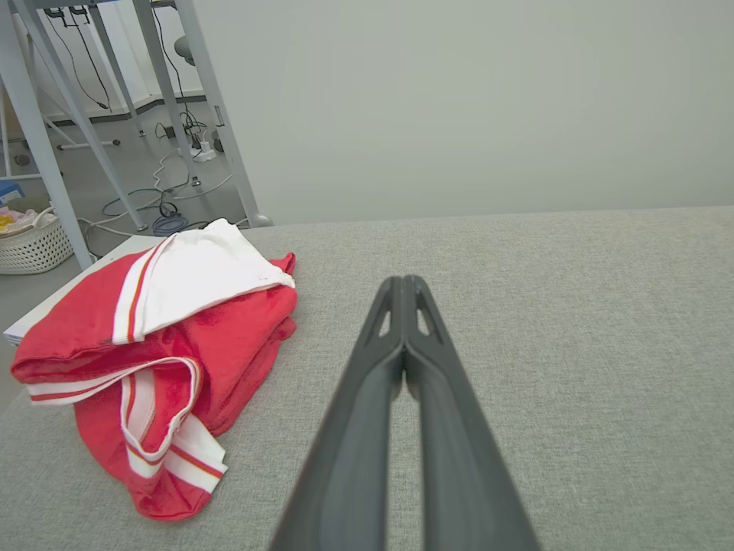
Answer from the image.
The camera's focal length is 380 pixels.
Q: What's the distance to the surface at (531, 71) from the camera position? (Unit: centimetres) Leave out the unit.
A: 52.6
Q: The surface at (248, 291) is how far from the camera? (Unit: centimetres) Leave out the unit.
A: 29.5
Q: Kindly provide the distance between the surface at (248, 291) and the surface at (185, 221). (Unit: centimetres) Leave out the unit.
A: 118.9
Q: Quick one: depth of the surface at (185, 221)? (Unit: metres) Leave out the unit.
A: 1.332
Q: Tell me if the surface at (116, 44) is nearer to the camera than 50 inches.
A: no
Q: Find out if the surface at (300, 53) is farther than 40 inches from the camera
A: no
